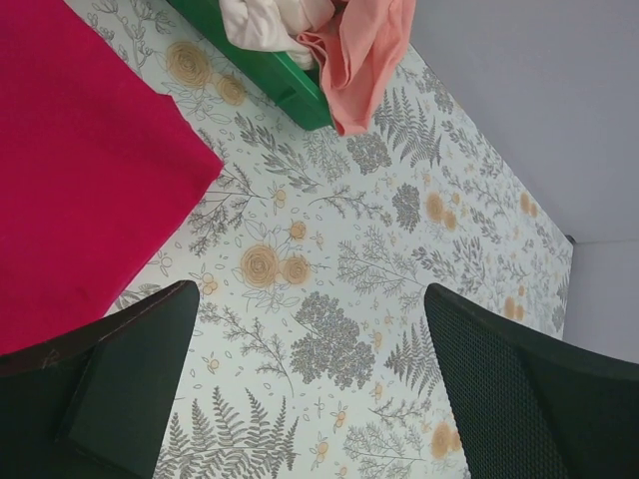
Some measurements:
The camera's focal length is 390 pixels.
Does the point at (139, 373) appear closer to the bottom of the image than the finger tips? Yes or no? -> Yes.
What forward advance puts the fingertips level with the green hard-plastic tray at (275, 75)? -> 25 centimetres in the pointing direction.
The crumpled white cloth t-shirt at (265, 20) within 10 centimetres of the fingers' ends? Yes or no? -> No.
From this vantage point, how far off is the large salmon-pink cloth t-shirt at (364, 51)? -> The depth is 33 centimetres.
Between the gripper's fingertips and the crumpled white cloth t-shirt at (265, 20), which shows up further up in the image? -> The crumpled white cloth t-shirt at (265, 20) is further up in the image.
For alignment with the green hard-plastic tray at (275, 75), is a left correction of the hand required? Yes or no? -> Yes.
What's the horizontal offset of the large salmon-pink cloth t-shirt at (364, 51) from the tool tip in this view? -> About 4 centimetres right.
